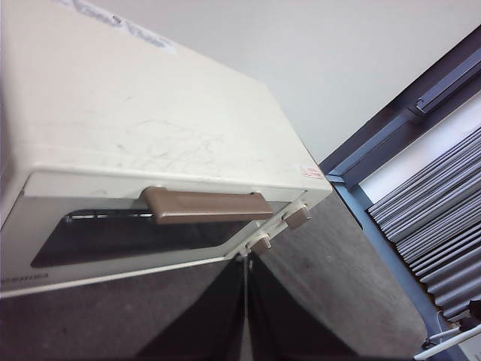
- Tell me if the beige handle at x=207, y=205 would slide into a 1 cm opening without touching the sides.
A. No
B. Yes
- A
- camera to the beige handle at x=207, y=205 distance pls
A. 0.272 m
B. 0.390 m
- A
